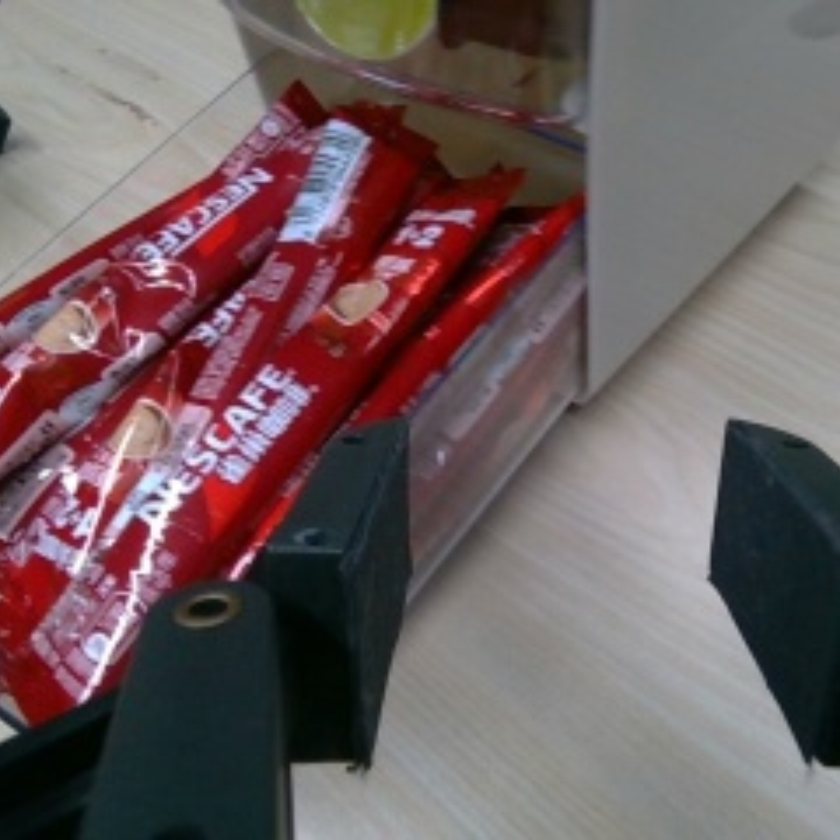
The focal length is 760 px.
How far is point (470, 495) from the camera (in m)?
0.191
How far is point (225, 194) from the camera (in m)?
0.195
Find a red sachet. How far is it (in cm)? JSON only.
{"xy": [281, 414], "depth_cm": 14.9}
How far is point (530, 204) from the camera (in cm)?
18.7
